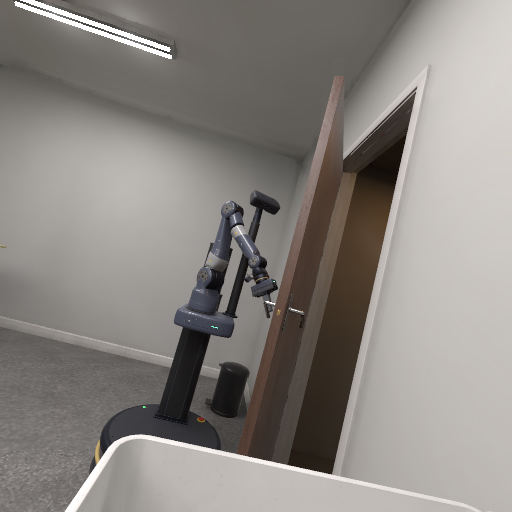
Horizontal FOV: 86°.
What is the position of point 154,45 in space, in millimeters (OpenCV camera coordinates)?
(-769, -1594, 2055)

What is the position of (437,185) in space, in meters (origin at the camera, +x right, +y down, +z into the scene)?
(0.541, -0.210, 0.809)

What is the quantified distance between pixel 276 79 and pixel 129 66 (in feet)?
4.57

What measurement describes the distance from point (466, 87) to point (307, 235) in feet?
2.16

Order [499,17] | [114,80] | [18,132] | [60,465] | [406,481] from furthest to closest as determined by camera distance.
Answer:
[18,132] → [114,80] → [60,465] → [499,17] → [406,481]

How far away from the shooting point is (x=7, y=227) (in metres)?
2.87

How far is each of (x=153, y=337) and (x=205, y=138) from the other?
2350mm

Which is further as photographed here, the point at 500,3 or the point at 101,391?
the point at 101,391

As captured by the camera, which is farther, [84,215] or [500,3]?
[84,215]

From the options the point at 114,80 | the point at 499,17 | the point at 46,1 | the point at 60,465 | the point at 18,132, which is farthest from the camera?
the point at 18,132

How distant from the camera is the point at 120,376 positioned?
2.40 metres

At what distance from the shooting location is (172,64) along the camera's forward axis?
230.7 centimetres

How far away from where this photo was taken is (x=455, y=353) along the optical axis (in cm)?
59.8

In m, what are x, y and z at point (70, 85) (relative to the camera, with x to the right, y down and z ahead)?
(-2.085, -1.917, 3.051)

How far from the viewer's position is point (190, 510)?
1.033 ft

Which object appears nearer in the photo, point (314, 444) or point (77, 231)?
point (314, 444)

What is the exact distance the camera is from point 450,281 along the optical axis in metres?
0.67

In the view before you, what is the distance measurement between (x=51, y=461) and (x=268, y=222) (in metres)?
2.62

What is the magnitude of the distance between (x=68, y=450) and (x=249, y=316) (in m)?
1.94

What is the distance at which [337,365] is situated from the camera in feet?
6.81

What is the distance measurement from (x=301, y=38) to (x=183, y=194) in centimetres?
190.3

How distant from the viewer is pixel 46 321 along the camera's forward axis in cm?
284.1

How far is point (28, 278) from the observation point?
112.43 inches
